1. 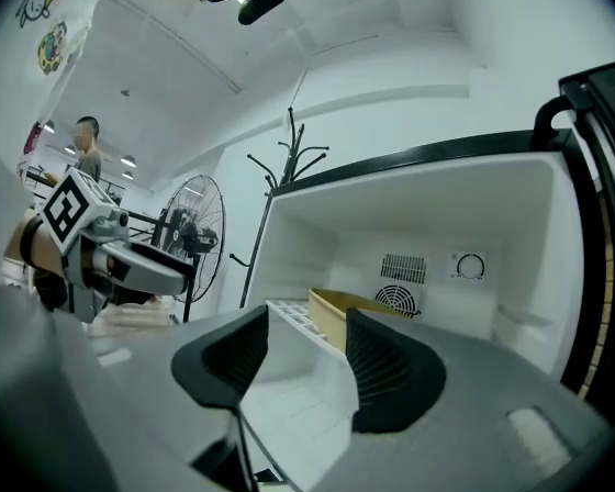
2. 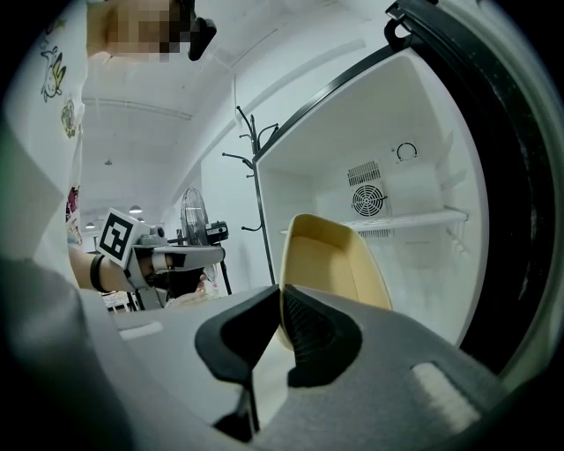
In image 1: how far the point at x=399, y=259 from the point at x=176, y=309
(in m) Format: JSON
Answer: {"result_m": 2.065}
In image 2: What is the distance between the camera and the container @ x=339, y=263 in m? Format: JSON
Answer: {"result_m": 0.168}
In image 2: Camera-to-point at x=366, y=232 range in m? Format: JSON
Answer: {"result_m": 0.327}
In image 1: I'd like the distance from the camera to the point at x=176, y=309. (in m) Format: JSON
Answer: {"result_m": 1.462}
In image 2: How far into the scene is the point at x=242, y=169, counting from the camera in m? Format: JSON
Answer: {"result_m": 1.043}
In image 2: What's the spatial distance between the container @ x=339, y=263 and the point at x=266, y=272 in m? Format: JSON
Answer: {"result_m": 0.905}
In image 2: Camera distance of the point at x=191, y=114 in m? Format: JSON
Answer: {"result_m": 1.431}
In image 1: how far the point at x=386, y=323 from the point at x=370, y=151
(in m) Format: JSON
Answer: {"result_m": 0.836}
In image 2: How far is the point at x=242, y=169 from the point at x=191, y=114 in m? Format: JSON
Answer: {"result_m": 1.613}
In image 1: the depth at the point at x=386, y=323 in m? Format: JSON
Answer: {"result_m": 0.071}
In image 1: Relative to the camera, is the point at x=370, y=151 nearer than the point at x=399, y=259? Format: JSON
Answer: {"result": false}
